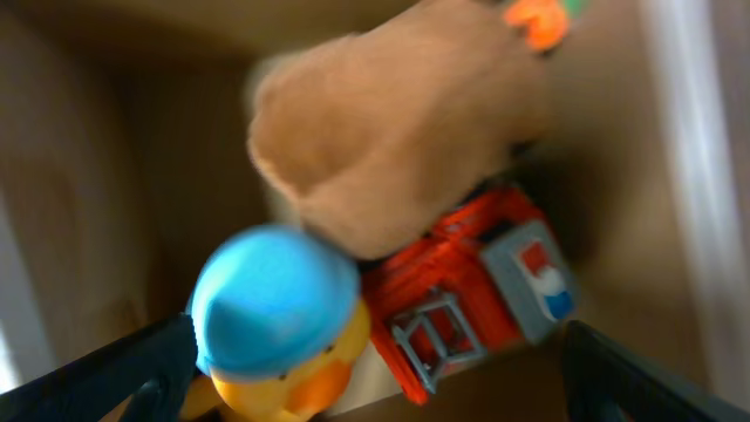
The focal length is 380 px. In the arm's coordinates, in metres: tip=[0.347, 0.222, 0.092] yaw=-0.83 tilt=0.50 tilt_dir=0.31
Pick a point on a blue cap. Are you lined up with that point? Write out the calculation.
Blue cap: pixel (275, 317)
Where the gripper would land: (351, 318)
Error right in the picture: about -0.024 m
Error up in the picture: about 0.002 m
Picture right, in the arm's axes = (cos(yaw), sin(yaw)) = (cos(-0.83), sin(-0.83)) = (0.675, -0.738)
Picture up, in the arm's axes = (-sin(yaw), cos(yaw)) = (0.738, 0.675)
Move = error right * picture right + error up * picture up = -0.024 * (0.675, -0.738) + 0.002 * (0.738, 0.675) = (-0.015, 0.019) m
Target = tip + move = (0.347, 0.222) + (-0.015, 0.019) = (0.332, 0.241) m
Length of the move = sqrt((-0.015)^2 + 0.019^2) = 0.024 m
Lined up (within 0.02 m)? 0.024 >= 0.02, so no
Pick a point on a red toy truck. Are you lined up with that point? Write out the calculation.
Red toy truck: pixel (470, 298)
Where the gripper would land: (351, 318)
Error right in the picture: about 0.040 m
Error up in the picture: about 0.005 m
Picture right, in the arm's axes = (cos(yaw), sin(yaw)) = (cos(-0.83), sin(-0.83)) = (0.675, -0.738)
Picture up, in the arm's axes = (-sin(yaw), cos(yaw)) = (0.738, 0.675)
Move = error right * picture right + error up * picture up = 0.040 * (0.675, -0.738) + 0.005 * (0.738, 0.675) = (0.031, -0.026) m
Target = tip + move = (0.347, 0.222) + (0.031, -0.026) = (0.378, 0.196) m
Length of the move = sqrt(0.031^2 + (-0.026)^2) = 0.040 m
Lined up (within 0.02 m)? 0.040 >= 0.02, so no
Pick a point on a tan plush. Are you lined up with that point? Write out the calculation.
Tan plush: pixel (399, 140)
Where the gripper would land: (351, 318)
Error right in the picture: about 0.011 m
Error up in the picture: about 0.055 m
Picture right, in the arm's axes = (cos(yaw), sin(yaw)) = (cos(-0.83), sin(-0.83)) = (0.675, -0.738)
Picture up, in the arm's axes = (-sin(yaw), cos(yaw)) = (0.738, 0.675)
Move = error right * picture right + error up * picture up = 0.011 * (0.675, -0.738) + 0.055 * (0.738, 0.675) = (0.048, 0.029) m
Target = tip + move = (0.347, 0.222) + (0.048, 0.029) = (0.395, 0.251) m
Length of the move = sqrt(0.048^2 + 0.029^2) = 0.056 m
Lined up (within 0.02 m)? 0.056 >= 0.02, so no
